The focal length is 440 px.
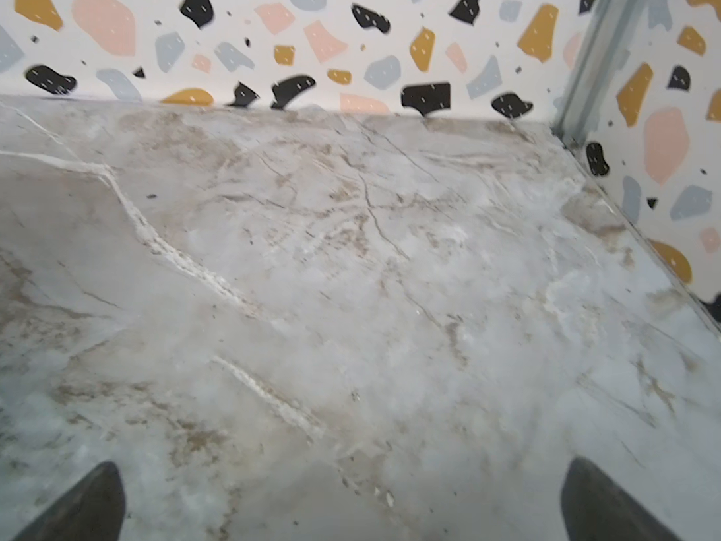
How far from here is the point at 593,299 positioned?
292mm

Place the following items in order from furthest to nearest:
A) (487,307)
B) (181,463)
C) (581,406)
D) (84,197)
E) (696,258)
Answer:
(696,258), (84,197), (487,307), (581,406), (181,463)

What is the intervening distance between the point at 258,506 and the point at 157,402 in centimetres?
6.7

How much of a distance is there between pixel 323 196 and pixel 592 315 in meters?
0.197

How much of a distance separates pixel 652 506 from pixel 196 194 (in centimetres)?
31.3

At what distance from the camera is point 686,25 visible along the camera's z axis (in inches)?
14.81

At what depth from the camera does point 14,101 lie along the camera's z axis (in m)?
0.392

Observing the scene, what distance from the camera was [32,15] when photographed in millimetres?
397

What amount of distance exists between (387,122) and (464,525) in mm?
342

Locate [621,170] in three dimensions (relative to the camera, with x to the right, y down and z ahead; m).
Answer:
(0.266, -0.097, 0.457)

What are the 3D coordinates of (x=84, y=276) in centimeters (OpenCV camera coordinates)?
(-16.5, 0.3, 25.9)

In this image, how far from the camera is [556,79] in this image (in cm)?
48.5

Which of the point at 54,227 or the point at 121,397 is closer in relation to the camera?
the point at 121,397

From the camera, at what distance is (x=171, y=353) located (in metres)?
0.229

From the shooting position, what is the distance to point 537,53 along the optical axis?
18.26 inches

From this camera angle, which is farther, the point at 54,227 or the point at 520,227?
the point at 520,227

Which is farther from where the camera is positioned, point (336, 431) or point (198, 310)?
point (198, 310)

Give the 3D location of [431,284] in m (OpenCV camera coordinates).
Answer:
(0.045, 0.007, 0.286)

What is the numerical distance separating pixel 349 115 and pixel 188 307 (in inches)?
10.51

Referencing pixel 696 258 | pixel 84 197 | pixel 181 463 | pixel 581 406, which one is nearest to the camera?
pixel 181 463

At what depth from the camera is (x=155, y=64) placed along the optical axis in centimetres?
43.7

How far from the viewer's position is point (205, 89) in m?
0.458

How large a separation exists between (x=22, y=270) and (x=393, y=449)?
23.2cm
